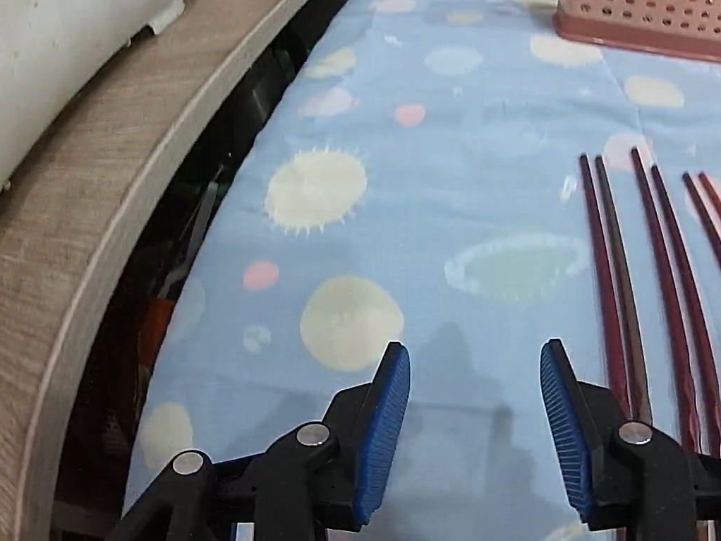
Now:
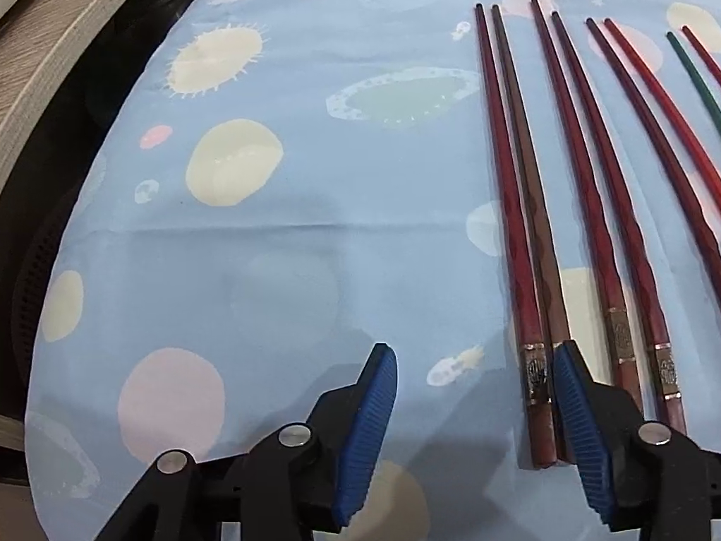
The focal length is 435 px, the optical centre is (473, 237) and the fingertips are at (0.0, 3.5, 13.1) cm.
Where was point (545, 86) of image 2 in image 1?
[648, 259]
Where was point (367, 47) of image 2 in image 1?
[477, 202]
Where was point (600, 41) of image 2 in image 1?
[696, 201]
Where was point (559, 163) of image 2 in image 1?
[659, 344]
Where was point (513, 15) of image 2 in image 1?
[615, 168]
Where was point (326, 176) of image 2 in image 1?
[448, 352]
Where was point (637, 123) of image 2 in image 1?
out of view
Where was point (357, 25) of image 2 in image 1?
[464, 170]
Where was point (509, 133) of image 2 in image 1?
[618, 318]
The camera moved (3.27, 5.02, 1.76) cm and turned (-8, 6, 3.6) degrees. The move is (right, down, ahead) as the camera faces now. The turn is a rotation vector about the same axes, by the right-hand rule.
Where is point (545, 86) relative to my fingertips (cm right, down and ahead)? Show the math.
In image 1: (648, 259)
Lens distortion: too large to triangulate
Depth by eye ≈ 20.2 cm
Right of the camera ≈ 3.5 cm
Down from the camera ≈ -7.4 cm
From the fingertips = (right, down, depth) - fingertips = (3.5, -7.4, 20.2) - (0.0, 3.5, 13.1) = (3.5, -10.9, 7.1) cm
Is that point where the fingertips would close? no
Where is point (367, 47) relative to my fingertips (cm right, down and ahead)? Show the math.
In image 1: (477, 202)
Lens distortion: too large to triangulate
Depth by eye ≈ 20.9 cm
Right of the camera ≈ -5.6 cm
Down from the camera ≈ -10.0 cm
From the fingertips = (right, down, depth) - fingertips = (-5.6, -10.0, 20.9) - (0.0, 3.5, 13.1) = (-5.6, -13.5, 7.8) cm
Is that point where the fingertips would close? no
